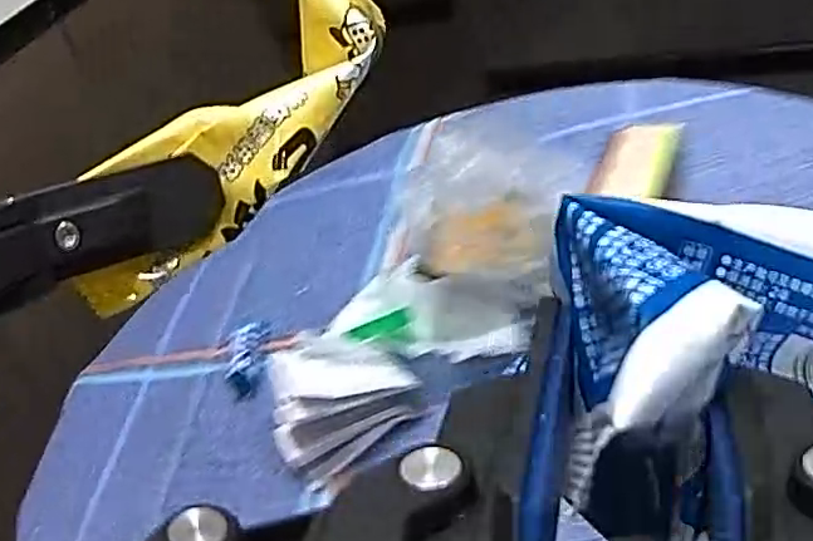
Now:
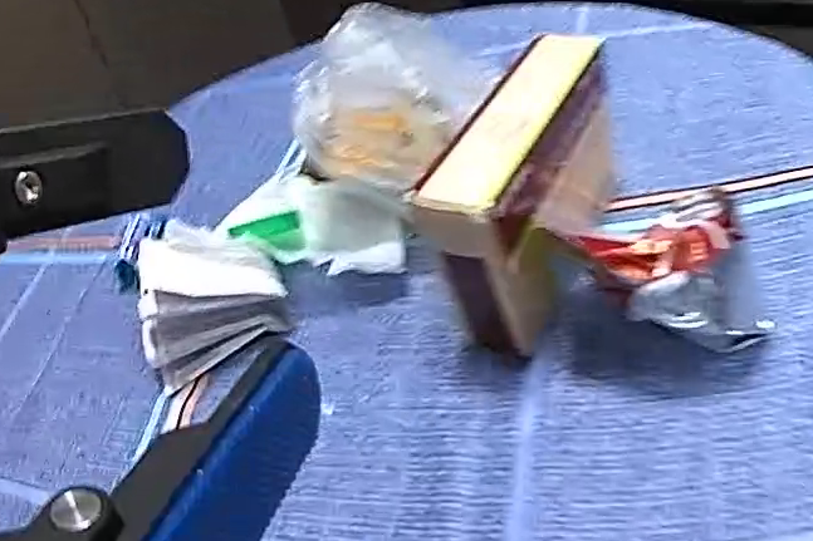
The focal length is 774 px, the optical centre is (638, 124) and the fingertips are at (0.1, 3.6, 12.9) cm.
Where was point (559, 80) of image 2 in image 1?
[655, 168]
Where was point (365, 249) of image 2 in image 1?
[483, 335]
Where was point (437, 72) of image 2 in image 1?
[533, 170]
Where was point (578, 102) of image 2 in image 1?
[678, 185]
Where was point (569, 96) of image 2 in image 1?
[670, 181]
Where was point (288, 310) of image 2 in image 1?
[422, 398]
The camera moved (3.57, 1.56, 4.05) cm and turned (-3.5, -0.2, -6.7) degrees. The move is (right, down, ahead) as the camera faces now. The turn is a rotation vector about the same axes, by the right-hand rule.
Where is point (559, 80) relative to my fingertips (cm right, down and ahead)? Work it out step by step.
Same point in image 1: (655, 168)
Lens distortion: small
Without the rotation = (655, 168) rotated by (3.5, 0.2, 6.7) degrees = (655, 123)
Disparity in x = 655 − 559 = 96 px
Pixels from centre = 655 − 638 = 17 px
Depth = (focal length × move right − pixels from centre × move ahead) ÷ disparity = (774 × 3.57 − 17 × 4.05) ÷ 96 = (2763.18 − 68.85) ÷ 96 = 2694.33 ÷ 96 = 28.1 cm
Right of the camera = (x − centre x) × depth ÷ focal length = (559 − 638) × 28.1 ÷ 774 = -2.9 cm
Down from the camera = (y − centre y) × depth ÷ focal length = (80 − 124) × 28.1 ÷ 774 = -1.6 cm
Offset = (right, down, depth) − fingertips = (-2.9, -1.6, 28.1) − (0.1, 3.6, 12.9) = (-3.0, -5.2, 15.2) cm
Between the fingers? no
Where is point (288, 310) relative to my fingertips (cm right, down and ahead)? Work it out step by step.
Same point in image 1: (422, 398)
Lens distortion: too large to triangulate
Estimated depth ≈ 29.9 cm
Right of the camera ≈ -14.9 cm
Down from the camera ≈ 8.0 cm
Offset = (right, down, depth) − fingertips = (-14.9, 8.0, 29.9) − (0.1, 3.6, 12.9) = (-15.0, 4.4, 17.0) cm
Between the fingers? no
